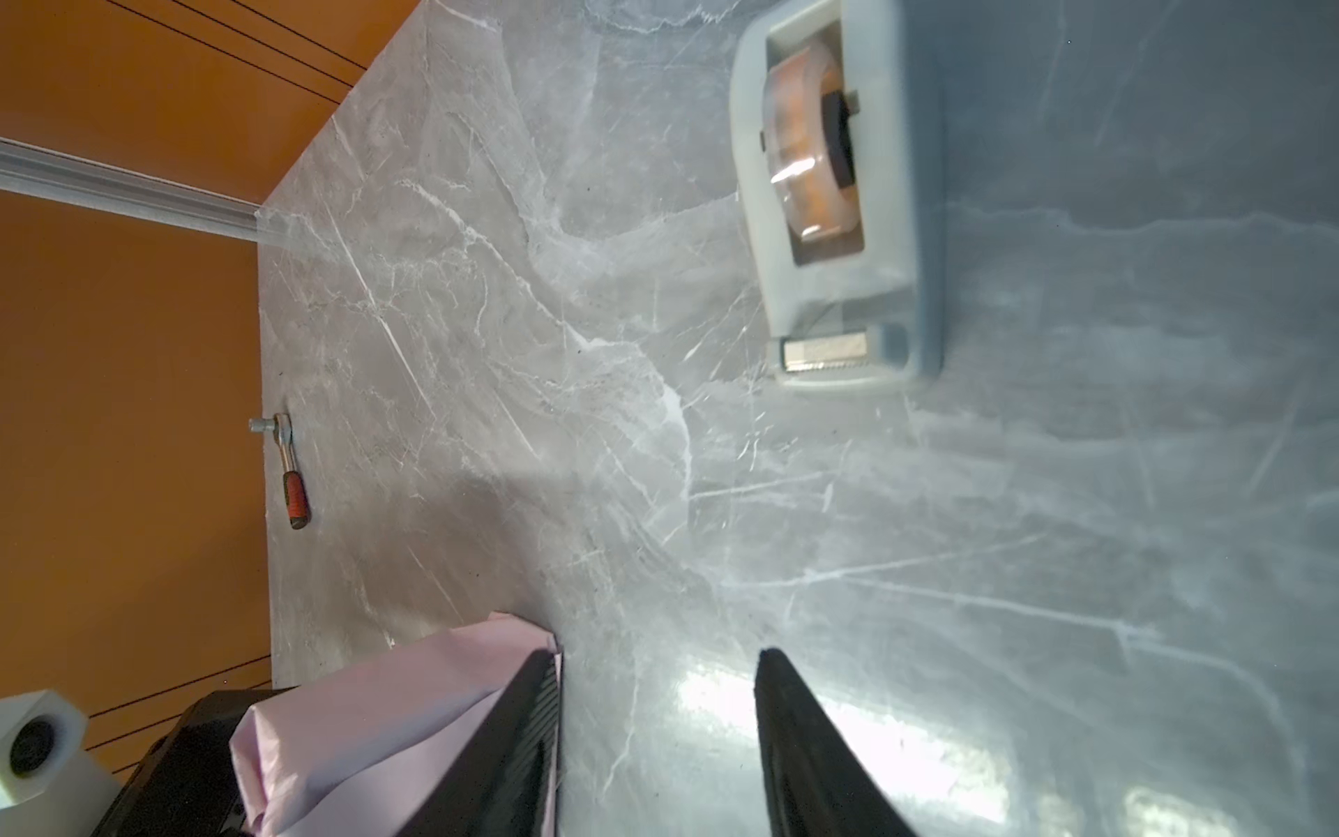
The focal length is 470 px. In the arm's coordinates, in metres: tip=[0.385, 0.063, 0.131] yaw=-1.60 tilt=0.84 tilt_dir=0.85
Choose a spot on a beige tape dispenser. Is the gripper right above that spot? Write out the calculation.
Beige tape dispenser: at (841, 203)
Where the gripper would land: (840, 550)
Error right in the image ≈ 0.018 m
Error up in the image ≈ 0.106 m
Image right, in the arm's axes = (cos(yaw), sin(yaw)) = (cos(-1.60), sin(-1.60)) = (-0.029, -1.000)
Image up, in the arm's axes = (-sin(yaw), cos(yaw)) = (1.000, -0.029)
Move = error right × image right + error up × image up = 0.018 × (-0.029, -1.000) + 0.106 × (1.000, -0.029) = (0.105, -0.021) m
Goal = tip + move = (0.385, 0.063) + (0.105, -0.021) = (0.490, 0.042) m
Distance to move = √(0.105² + (-0.021)²) = 0.107 m
Lined up (within 0.02 m)? 0.107 ≥ 0.02, so no
